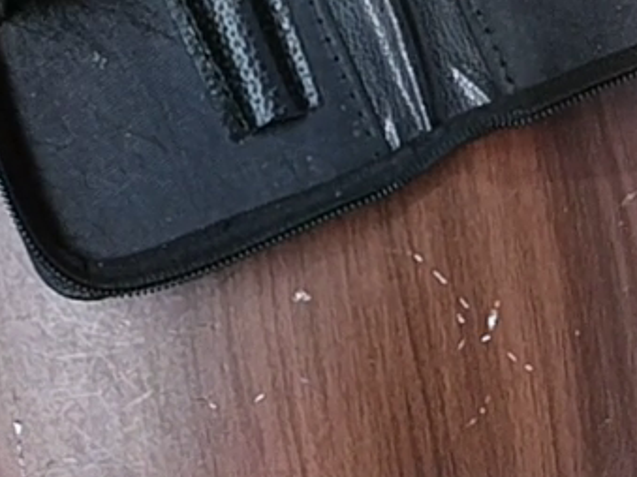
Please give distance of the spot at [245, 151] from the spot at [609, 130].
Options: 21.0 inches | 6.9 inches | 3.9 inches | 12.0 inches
3.9 inches
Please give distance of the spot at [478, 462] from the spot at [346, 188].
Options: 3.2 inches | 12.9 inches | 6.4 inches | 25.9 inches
3.2 inches
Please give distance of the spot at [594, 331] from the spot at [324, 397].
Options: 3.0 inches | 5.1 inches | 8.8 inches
3.0 inches
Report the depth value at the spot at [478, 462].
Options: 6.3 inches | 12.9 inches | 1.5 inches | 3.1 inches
6.3 inches
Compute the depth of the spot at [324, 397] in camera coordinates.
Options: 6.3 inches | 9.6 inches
6.3 inches
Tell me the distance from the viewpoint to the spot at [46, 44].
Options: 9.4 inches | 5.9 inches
5.9 inches
